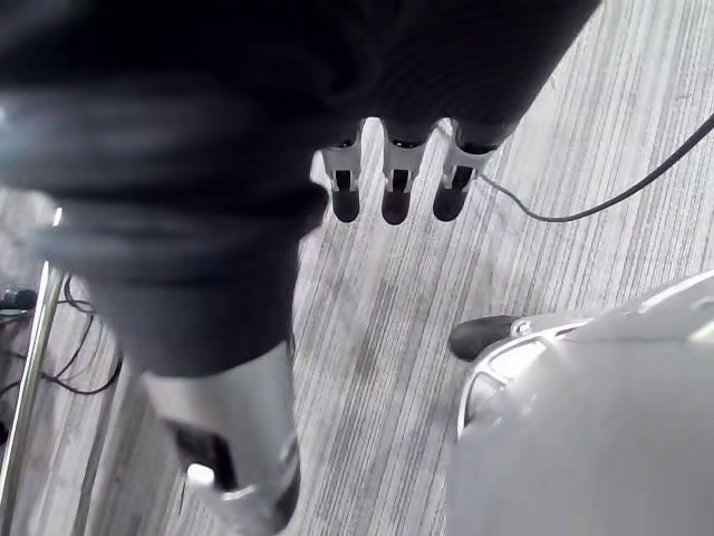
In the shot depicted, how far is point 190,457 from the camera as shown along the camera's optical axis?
7.0 centimetres

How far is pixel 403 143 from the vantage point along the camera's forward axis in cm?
11.8

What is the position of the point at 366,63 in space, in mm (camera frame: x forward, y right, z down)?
(55, 3, -35)

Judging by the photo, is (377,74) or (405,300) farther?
(405,300)

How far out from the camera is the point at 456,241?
60.4cm

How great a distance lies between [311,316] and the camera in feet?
2.12

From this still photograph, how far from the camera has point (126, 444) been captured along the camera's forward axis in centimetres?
69.4

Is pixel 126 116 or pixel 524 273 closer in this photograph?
pixel 126 116

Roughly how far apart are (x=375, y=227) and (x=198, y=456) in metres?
0.60

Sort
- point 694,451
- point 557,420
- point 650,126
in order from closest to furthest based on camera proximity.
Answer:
1. point 694,451
2. point 557,420
3. point 650,126

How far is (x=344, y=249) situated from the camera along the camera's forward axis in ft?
2.14

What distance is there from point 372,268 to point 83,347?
2.228 feet

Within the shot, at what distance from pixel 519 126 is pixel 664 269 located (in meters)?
0.33

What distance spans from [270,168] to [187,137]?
0.040ft

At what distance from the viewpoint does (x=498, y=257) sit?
0.58 m

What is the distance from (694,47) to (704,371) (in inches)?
28.66

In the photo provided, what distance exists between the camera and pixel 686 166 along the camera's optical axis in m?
0.53

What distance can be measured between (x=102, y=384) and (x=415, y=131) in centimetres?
88.6

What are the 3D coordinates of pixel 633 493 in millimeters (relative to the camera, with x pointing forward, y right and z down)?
(148, 127, 94)

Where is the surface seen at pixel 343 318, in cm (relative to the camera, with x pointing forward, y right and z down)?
(62.9, -0.9, 7.0)

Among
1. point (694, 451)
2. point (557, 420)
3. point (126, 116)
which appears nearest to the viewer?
point (126, 116)

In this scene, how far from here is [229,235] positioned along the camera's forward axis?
0.179 ft

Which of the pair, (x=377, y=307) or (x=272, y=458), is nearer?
(x=272, y=458)
